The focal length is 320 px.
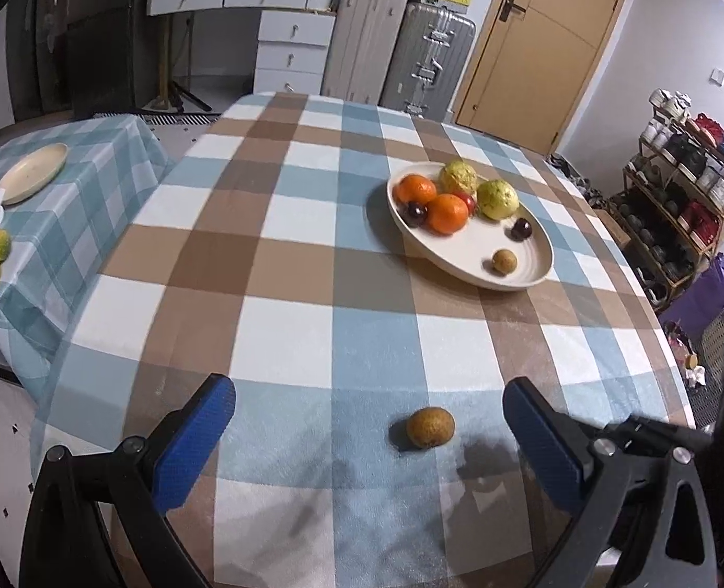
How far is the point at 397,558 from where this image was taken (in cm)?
13.7

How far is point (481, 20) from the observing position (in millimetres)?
1354

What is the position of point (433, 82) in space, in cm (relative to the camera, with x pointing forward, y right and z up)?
(130.5, 34.8, 103.8)

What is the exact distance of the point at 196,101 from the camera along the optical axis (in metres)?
1.407

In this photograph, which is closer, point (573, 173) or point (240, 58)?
point (240, 58)

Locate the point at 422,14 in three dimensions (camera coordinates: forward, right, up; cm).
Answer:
(102.8, 26.6, 126.3)

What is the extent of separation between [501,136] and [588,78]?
36.16 inches

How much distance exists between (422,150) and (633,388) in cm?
43.7

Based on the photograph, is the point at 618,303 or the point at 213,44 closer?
the point at 618,303

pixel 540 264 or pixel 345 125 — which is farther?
pixel 345 125

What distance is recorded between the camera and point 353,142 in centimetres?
42.1

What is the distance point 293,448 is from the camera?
6.67 inches

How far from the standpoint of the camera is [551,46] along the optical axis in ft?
4.641

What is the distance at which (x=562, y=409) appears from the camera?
220 millimetres

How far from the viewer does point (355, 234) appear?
29.5 centimetres

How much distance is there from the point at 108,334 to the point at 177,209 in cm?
14.2

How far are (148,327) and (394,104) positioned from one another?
1.602 m

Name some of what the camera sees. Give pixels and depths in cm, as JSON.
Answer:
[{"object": "small brown round fruit", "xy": [430, 427], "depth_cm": 17.0}]
